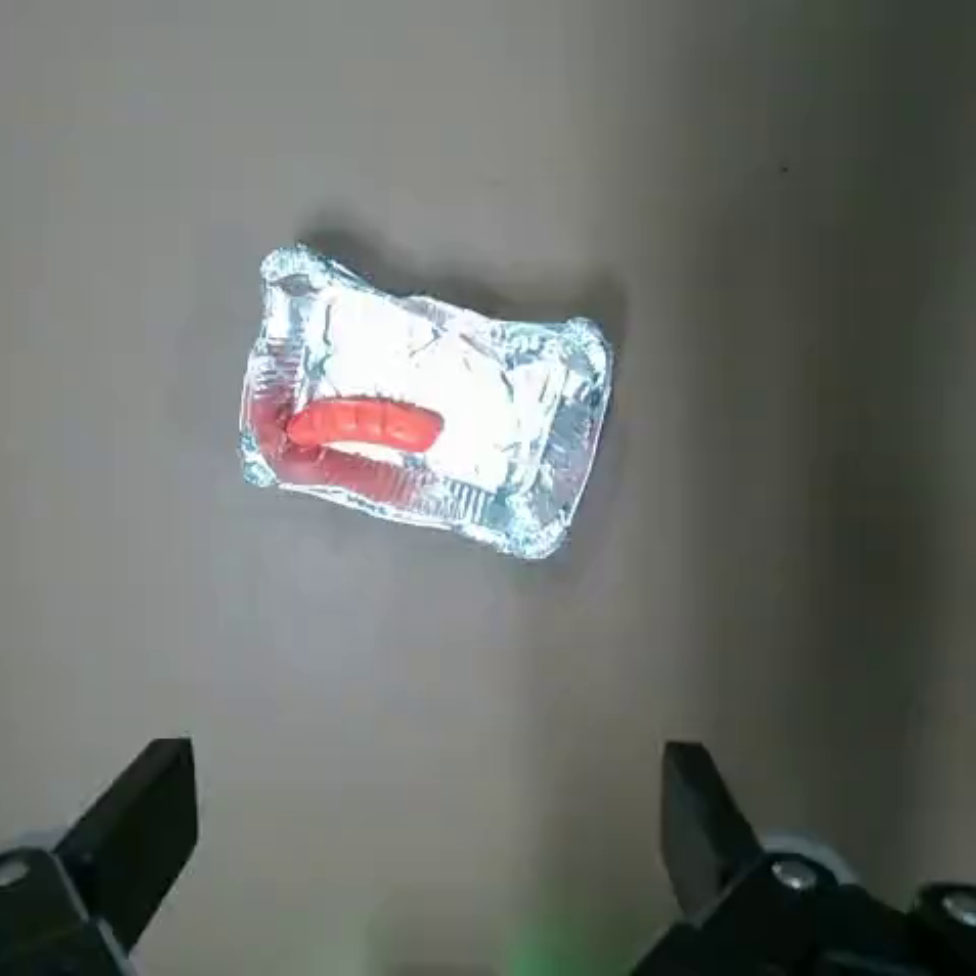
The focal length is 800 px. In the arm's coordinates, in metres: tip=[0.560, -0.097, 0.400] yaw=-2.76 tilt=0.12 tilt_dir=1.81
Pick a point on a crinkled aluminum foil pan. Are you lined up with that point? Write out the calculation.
Crinkled aluminum foil pan: pixel (533, 434)
Where the gripper would land: (482, 432)
Error right in the image ≈ 0.033 m
Error up in the image ≈ 0.001 m
Image right, in the arm's axes = (cos(yaw), sin(yaw)) = (cos(-2.76), sin(-2.76)) = (-0.928, -0.372)
Image up, in the arm's axes = (-sin(yaw), cos(yaw)) = (0.372, -0.928)
Move = error right × image right + error up × image up = 0.033 × (-0.928, -0.372) + 0.001 × (0.372, -0.928) = (-0.030, -0.013) m
Target = tip + move = (0.560, -0.097) + (-0.030, -0.013) = (0.530, -0.110) m
Distance to move = √((-0.030)² + (-0.013)²) = 0.033 m
Lined up (within 0.02 m)? 0.033 ≥ 0.02, so no
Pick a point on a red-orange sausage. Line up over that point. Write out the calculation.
Red-orange sausage: pixel (355, 430)
Where the gripper would land: (482, 432)
Error right in the image ≈ -0.085 m
Error up in the image ≈ 0.002 m
Image right, in the arm's axes = (cos(yaw), sin(yaw)) = (cos(-2.76), sin(-2.76)) = (-0.928, -0.372)
Image up, in the arm's axes = (-sin(yaw), cos(yaw)) = (0.372, -0.928)
Move = error right × image right + error up × image up = -0.085 × (-0.928, -0.372) + 0.002 × (0.372, -0.928) = (0.080, 0.030) m
Target = tip + move = (0.560, -0.097) + (0.080, 0.030) = (0.640, -0.067) m
Distance to move = √(0.080² + 0.030²) = 0.085 m
Lined up to begin with (within 0.02 m)? 0.085 ≥ 0.02, so no
